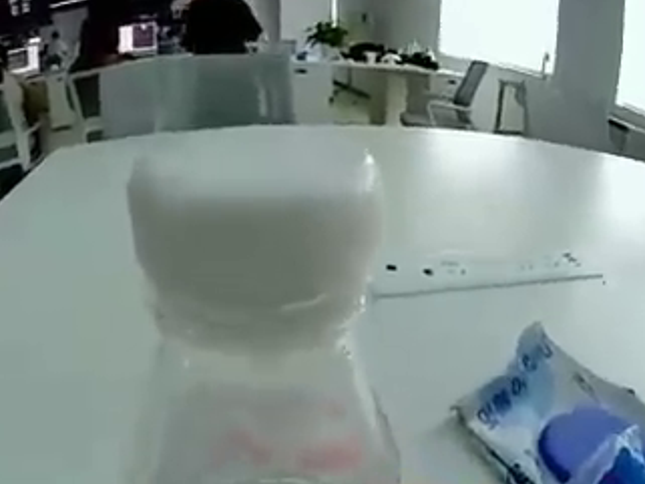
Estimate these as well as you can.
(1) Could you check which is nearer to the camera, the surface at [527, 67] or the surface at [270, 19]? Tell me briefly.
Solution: The surface at [527, 67], by the look of it.
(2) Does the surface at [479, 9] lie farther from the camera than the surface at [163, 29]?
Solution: Yep.
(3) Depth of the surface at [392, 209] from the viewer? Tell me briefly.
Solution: Roughly 0.48 m from the viewpoint.
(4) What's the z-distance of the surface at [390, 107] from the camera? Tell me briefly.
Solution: Close to 3.70 m.
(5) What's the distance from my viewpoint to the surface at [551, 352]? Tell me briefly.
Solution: Roughly 0.25 m from the viewpoint.
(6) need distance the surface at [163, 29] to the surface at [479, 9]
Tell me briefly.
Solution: I'd say 2.76 m.
